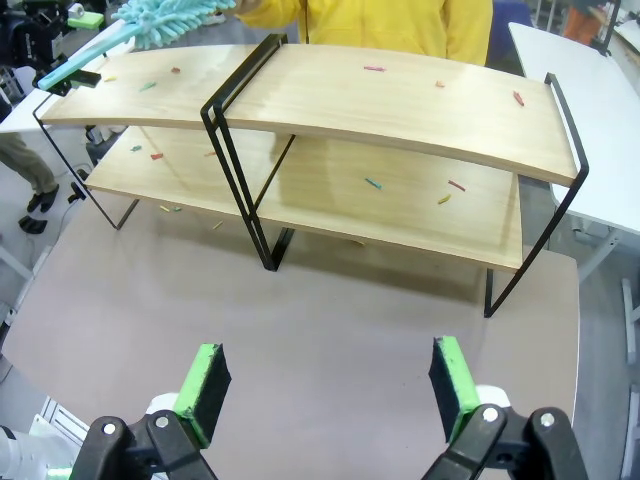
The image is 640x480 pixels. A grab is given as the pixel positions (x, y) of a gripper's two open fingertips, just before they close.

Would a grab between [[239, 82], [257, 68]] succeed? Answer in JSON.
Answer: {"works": false, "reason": "too_narrow"}

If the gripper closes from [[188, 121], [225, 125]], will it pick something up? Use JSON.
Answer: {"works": false, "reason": "slips"}

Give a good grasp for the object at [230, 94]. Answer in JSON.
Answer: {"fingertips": [[234, 65], [268, 81]]}

